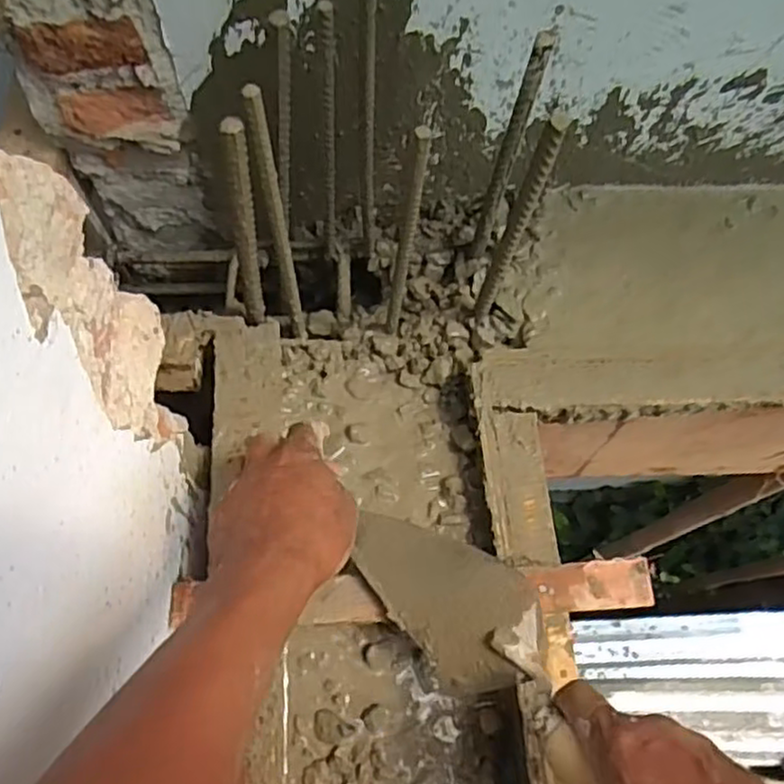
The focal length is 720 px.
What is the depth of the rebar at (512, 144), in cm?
56.3
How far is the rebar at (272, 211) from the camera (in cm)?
52.9
